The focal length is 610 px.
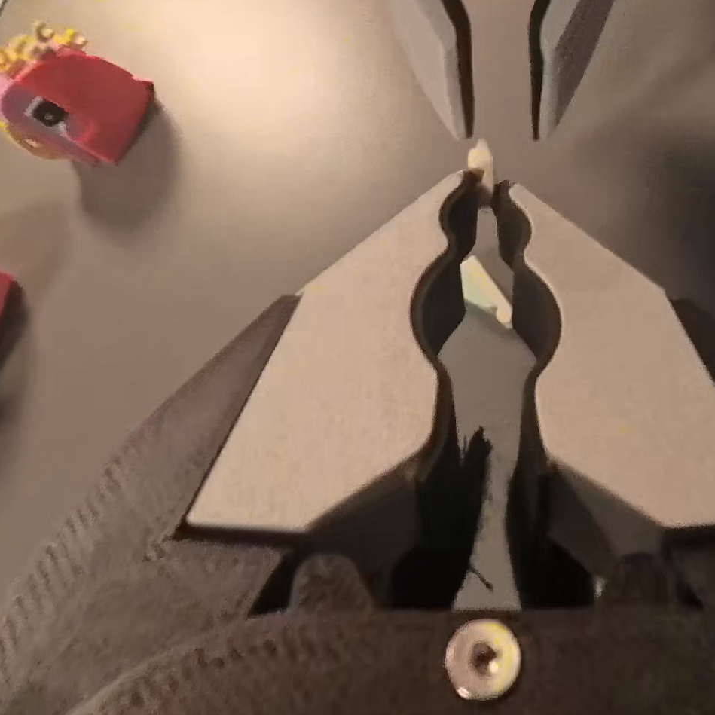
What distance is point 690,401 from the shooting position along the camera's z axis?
73mm

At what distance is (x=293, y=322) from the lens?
0.10 m

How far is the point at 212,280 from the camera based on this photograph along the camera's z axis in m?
0.22

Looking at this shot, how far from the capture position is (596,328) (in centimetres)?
8.6

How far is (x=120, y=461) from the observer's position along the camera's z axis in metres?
0.08

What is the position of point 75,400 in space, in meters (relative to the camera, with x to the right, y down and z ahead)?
(-0.088, 0.010, 0.231)

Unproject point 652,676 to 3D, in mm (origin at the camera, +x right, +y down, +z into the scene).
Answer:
(24, 25, 51)

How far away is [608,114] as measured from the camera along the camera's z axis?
0.17m

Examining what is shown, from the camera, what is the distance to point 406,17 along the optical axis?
117 millimetres

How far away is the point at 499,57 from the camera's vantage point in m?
0.19

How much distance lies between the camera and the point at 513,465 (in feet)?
0.53
